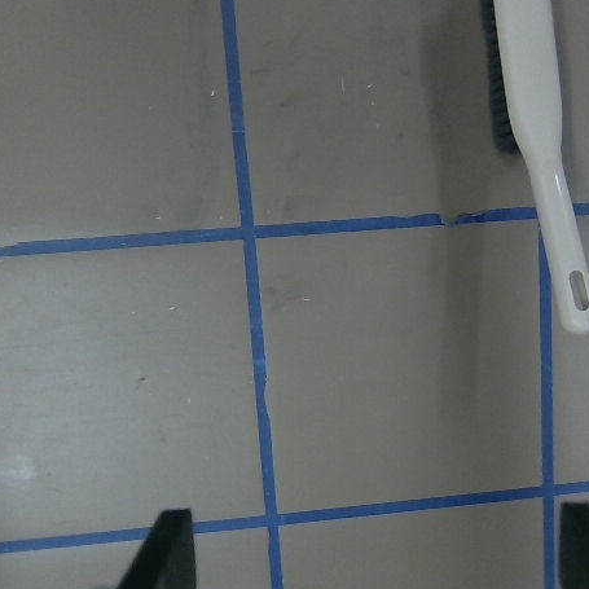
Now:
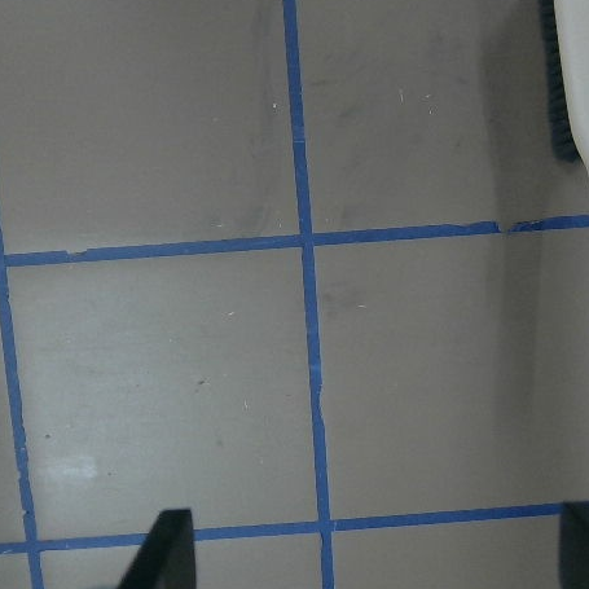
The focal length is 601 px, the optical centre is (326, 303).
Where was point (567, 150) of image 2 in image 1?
[507, 143]
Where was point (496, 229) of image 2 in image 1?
[439, 221]
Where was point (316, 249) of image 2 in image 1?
[258, 241]
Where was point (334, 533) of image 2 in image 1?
[282, 527]
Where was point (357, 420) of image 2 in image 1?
[303, 413]
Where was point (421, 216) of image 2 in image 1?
[364, 208]
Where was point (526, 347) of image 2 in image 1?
[469, 338]
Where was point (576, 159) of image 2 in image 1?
[516, 152]
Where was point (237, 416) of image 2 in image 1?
[180, 412]
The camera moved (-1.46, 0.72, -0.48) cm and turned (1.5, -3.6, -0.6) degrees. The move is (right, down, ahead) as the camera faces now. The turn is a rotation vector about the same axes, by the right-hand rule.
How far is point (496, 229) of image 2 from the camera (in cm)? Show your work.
Same point in image 1: (439, 221)
Lens distortion: small
Without the rotation = (439, 221) rotated by (-1.5, 3.6, 0.6) degrees = (479, 237)
Shift in x = 479 - 496 = -17 px
Pixels from centre = 479 - 326 = 153 px
Depth = (focal length * move right - pixels from centre * move ahead) / shift = (601 * (-1.46) - 153 * (-0.48)) / (-17) = (-877.46 - (-73.44)) / (-17) = -804.02 / (-17) = 47.3 cm
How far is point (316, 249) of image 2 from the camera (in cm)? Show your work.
Same point in image 1: (258, 241)
Lens distortion: small
Without the rotation = (258, 241) rotated by (-1.5, 3.6, 0.6) degrees = (297, 257)
Shift in x = 297 - 316 = -19 px
Pixels from centre = 297 - 326 = -29 px
Depth = (focal length * move right - pixels from centre * move ahead) / shift = (601 * (-1.46) - (-29) * (-0.48)) / (-19) = (-877.46 - 13.92) / (-19) = -891.38 / (-19) = 46.9 cm
